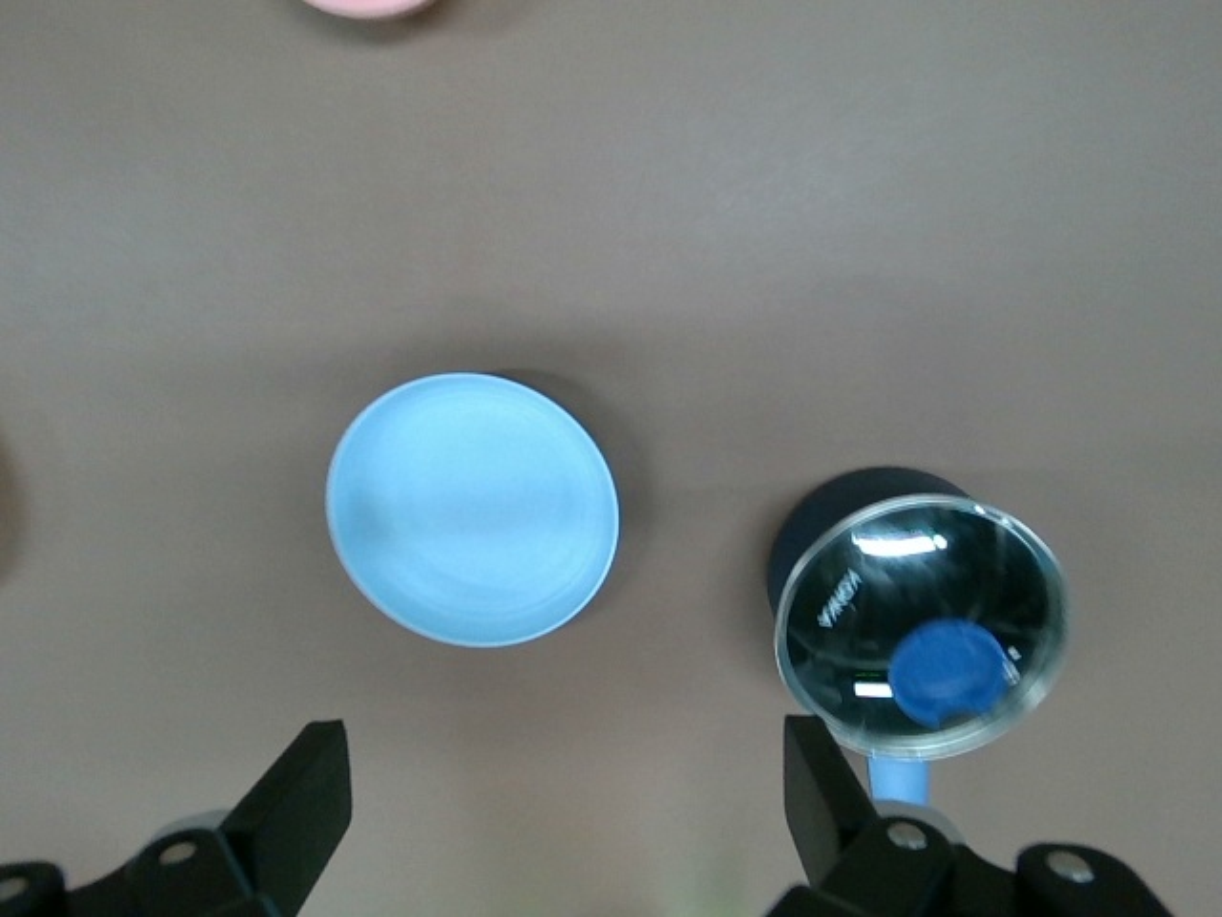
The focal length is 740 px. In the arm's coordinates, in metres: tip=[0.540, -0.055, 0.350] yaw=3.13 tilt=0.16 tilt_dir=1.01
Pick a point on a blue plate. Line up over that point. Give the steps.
Blue plate: at (472, 509)
Where the gripper would land: (636, 423)
Error right in the picture ~ -0.116 m
Error up in the picture ~ -0.061 m
Picture right, in the arm's axes = (cos(yaw), sin(yaw)) = (cos(3.13), sin(3.13)) = (-1.000, 0.012)
Picture up, in the arm's axes = (-sin(yaw), cos(yaw)) = (-0.012, -1.000)
Move = error right * picture right + error up * picture up = -0.116 * (-1.000, 0.012) + (-0.061) * (-0.012, -1.000) = (0.117, 0.060) m
New position = tip + move = (0.540, -0.055) + (0.117, 0.060) = (0.657, 0.005) m
Length of the move = sqrt(0.117**2 + 0.060**2) = 0.131 m
Lined up before the move (within 0.02 m)? 0.131 >= 0.02, so no
